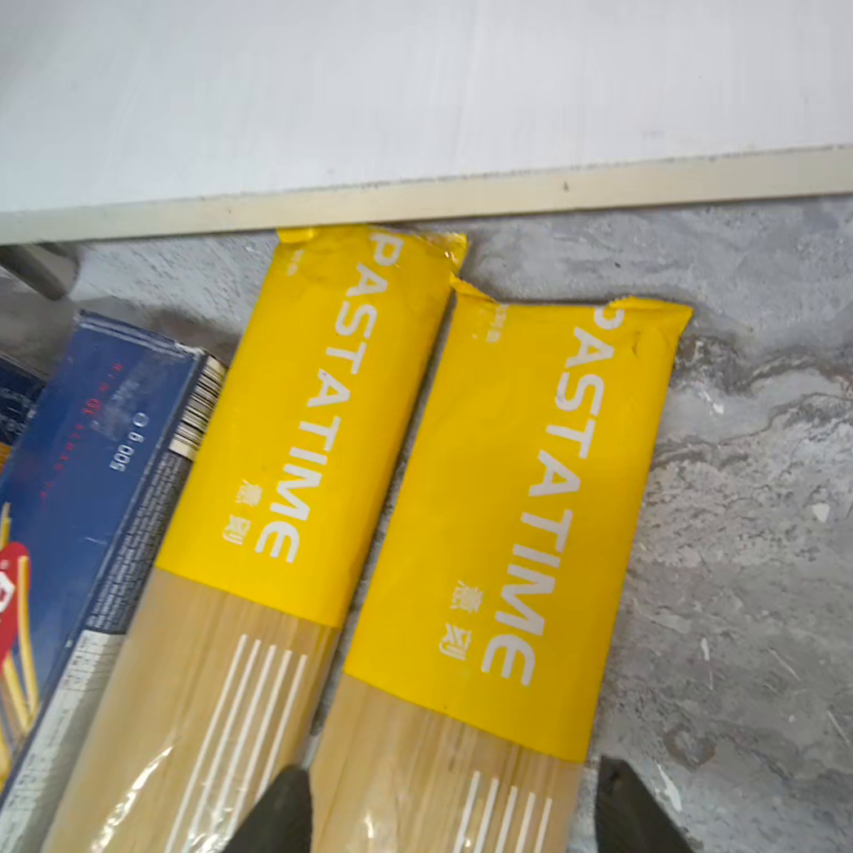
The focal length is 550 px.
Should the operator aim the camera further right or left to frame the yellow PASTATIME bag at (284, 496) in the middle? left
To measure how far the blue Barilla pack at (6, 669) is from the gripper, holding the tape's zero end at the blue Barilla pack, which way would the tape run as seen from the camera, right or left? right
